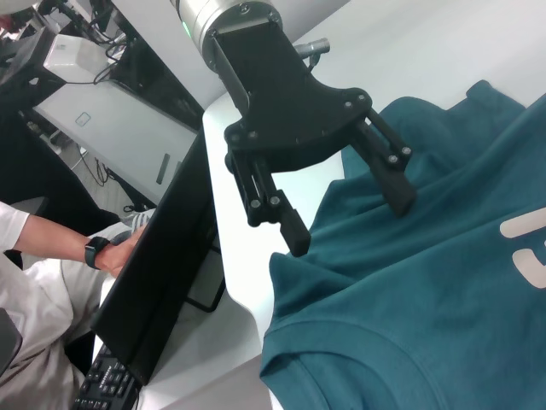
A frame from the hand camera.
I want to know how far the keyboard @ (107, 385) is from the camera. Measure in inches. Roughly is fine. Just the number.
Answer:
32
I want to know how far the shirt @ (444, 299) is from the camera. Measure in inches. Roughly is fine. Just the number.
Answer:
13
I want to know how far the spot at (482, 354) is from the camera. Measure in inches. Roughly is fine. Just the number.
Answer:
12
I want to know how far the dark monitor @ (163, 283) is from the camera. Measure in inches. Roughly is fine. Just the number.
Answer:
29
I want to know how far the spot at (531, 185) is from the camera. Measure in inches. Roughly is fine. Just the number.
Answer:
13
